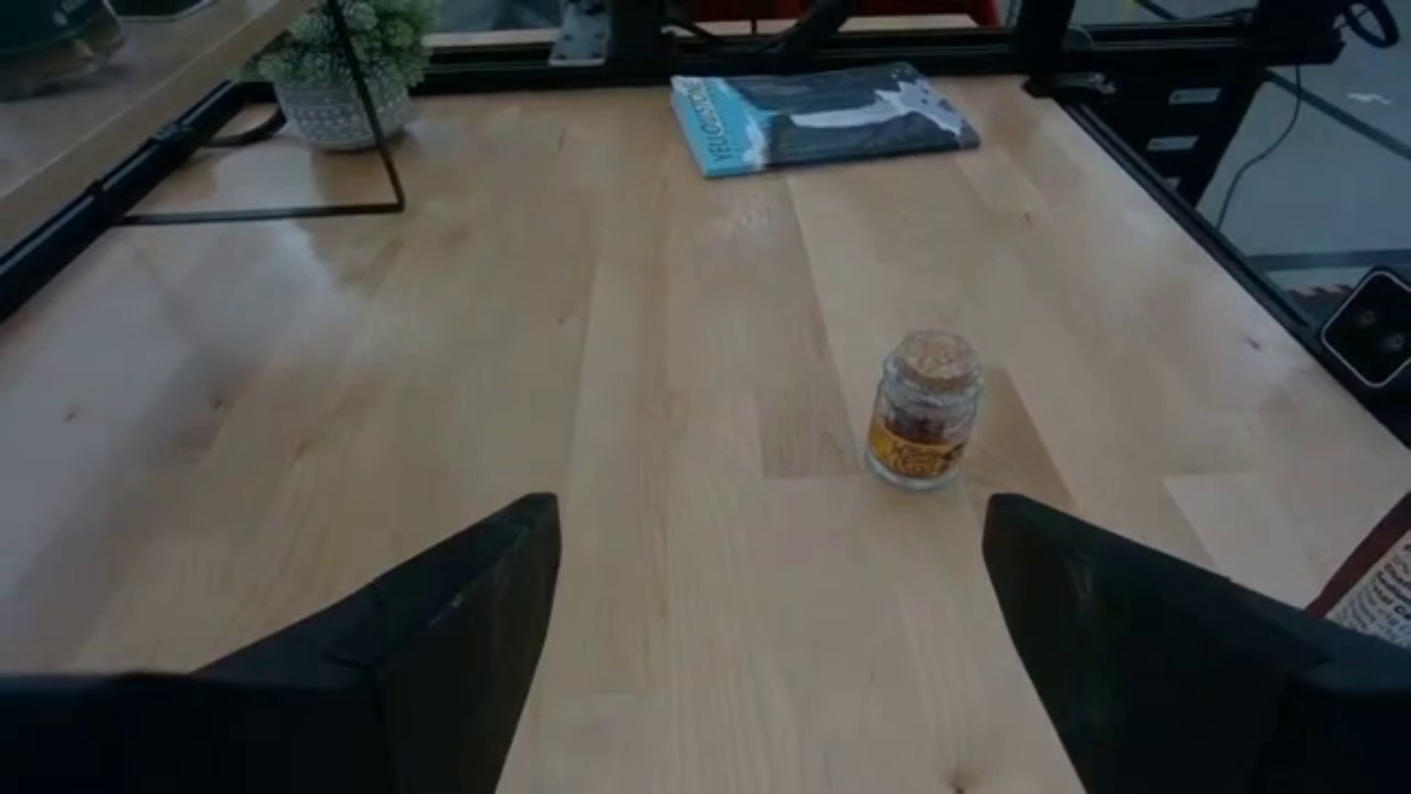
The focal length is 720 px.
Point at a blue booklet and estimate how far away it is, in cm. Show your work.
Position in the image: (761, 122)
Edges: (683, 128), (956, 110)
Size in the image = √((956 - 683)² + (128 - 110)²) = 274 px
Real size ≈ 21.8 cm
Distance = focal length × real size / size in the image = 720 × 21.8 / 274 = 57.3 cm
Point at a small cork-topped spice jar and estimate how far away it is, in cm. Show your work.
Position in the image: (929, 389)
Edges: (907, 485), (943, 331)
Size in the image = √((943 - 907)² + (485 - 331)²) = 158 px
Real size ≈ 6.5 cm
Distance = focal length × real size / size in the image = 720 × 6.5 / 158 = 29.6 cm
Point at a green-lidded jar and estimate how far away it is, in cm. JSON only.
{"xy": [36, 65], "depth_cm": 24.7}
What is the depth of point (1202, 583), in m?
0.074
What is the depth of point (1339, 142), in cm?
230.6
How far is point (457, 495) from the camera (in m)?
0.302
